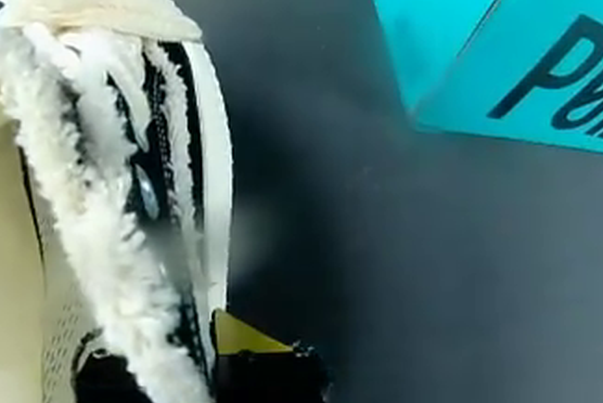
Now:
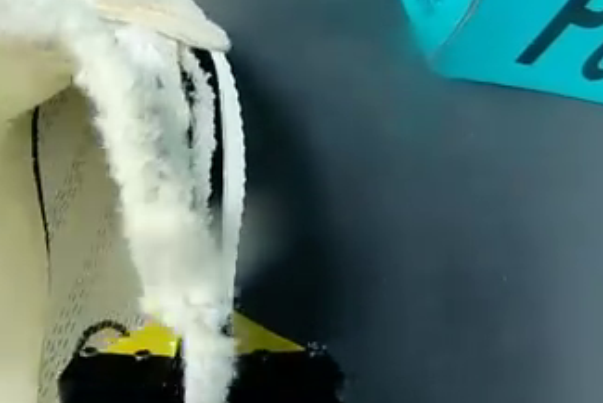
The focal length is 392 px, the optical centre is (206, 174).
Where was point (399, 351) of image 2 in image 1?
[367, 352]
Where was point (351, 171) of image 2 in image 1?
[335, 205]
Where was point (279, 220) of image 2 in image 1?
[274, 241]
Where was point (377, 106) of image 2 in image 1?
[362, 151]
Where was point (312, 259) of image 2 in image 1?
[299, 273]
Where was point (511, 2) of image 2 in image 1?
[480, 69]
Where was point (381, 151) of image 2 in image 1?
[361, 189]
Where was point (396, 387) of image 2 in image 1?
[363, 381]
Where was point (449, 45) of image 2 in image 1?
[427, 101]
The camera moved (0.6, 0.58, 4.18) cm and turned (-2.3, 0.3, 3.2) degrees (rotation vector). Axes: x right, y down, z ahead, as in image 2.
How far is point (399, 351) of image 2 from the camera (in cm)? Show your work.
Match in image 1: (367, 352)
Lens distortion: too large to triangulate
Depth ≈ 13.8 cm
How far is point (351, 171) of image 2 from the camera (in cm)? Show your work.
Match in image 1: (335, 205)
Lens distortion: too large to triangulate
Depth ≈ 16.8 cm
